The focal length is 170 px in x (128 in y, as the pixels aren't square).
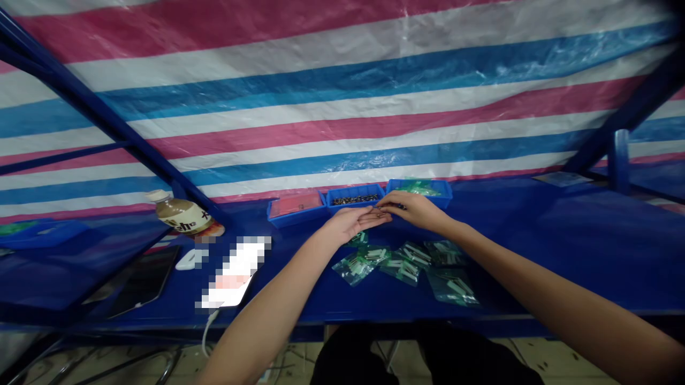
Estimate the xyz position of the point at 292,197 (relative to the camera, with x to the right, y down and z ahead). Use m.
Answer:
(-0.133, 0.014, 0.459)

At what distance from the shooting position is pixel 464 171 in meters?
0.510

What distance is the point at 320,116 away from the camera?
43.6 centimetres

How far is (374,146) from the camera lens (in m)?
0.510

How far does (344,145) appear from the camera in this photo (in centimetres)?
51.2

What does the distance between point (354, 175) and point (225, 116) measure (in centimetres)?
39.8

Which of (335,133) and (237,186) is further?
(237,186)

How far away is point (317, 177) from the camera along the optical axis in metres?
0.572

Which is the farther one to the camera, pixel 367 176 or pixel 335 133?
pixel 367 176

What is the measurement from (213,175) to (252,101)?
316 mm

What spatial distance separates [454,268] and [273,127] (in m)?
0.573

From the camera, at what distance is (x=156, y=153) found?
45.0cm

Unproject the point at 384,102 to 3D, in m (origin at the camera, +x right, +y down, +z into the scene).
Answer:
(0.100, -0.279, 0.388)

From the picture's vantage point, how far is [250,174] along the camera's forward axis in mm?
549

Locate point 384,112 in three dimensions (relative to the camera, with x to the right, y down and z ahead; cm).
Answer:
(10.3, -26.0, 40.8)

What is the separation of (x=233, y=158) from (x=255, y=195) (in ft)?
0.549

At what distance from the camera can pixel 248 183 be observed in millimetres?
566

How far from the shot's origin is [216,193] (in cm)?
57.0

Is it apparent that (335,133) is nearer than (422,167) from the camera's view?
Yes

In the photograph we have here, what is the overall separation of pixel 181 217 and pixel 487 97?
74.3 cm

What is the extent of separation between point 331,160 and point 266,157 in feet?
0.656
